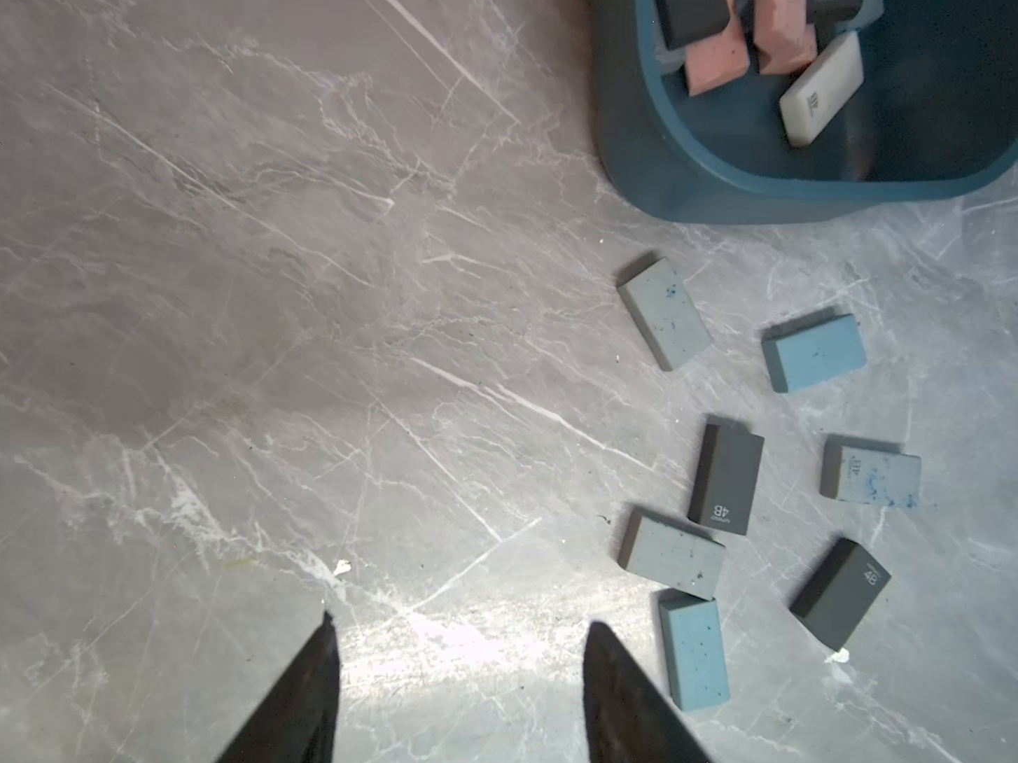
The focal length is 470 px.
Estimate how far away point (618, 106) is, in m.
0.187
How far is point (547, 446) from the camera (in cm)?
21.8
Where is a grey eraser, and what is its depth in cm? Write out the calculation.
Position in the image: (655, 295)
Edges: (642, 271), (690, 358)
Size in pixels = √((690 − 642)² + (358 − 271)²) = 99 px
Physical size ≈ 4.4 cm
Distance from the camera = focal length × physical size ÷ size in pixels = 470 × 4.4 ÷ 99 = 20.9 cm
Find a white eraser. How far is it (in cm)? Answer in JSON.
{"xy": [827, 82], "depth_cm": 21.8}
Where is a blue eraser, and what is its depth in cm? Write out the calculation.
Position in the image: (818, 353)
Edges: (768, 369), (861, 339)
Size in pixels = √((861 − 768)² + (369 − 339)²) = 98 px
Physical size ≈ 4.8 cm
Distance from the camera = focal length × physical size ÷ size in pixels = 470 × 4.8 ÷ 98 = 23.0 cm
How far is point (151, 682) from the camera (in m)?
0.196
